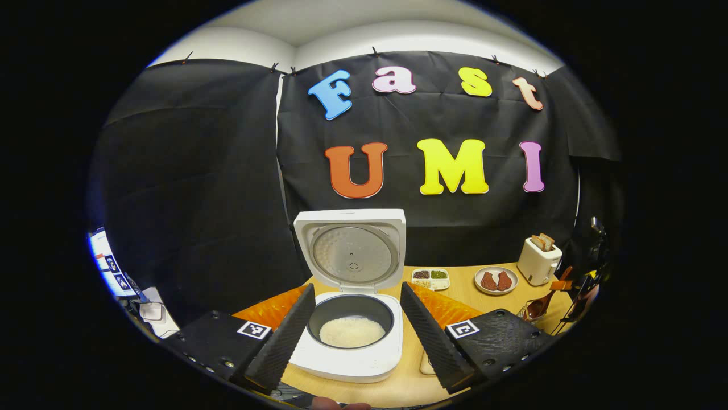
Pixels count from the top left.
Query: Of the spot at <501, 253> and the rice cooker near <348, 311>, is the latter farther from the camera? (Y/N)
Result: N.
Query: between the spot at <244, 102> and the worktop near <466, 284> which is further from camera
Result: The spot at <244, 102>.
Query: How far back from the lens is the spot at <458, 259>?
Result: 82.1 cm.
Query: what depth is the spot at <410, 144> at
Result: 80.1 cm.
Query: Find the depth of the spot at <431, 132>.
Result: 76.1 cm.
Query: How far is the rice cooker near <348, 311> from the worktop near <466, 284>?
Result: 46.5 cm.
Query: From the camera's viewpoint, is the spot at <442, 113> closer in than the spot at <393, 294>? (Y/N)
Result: N.
